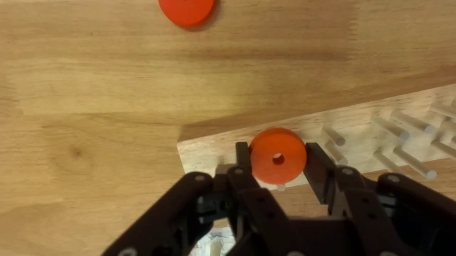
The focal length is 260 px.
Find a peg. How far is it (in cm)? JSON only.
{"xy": [385, 124], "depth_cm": 17.5}
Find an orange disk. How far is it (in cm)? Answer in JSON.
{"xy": [278, 148], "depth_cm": 15.7}
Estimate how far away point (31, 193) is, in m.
0.22
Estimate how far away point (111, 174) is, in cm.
21.0
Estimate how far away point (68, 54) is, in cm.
18.2
